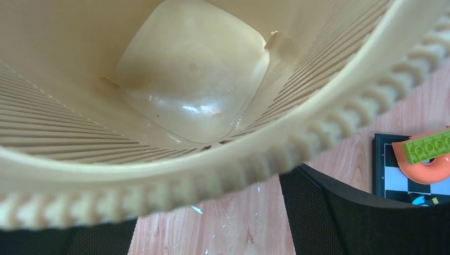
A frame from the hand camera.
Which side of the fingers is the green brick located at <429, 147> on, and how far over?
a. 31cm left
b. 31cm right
b.

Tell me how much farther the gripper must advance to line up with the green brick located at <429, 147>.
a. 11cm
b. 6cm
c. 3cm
a.

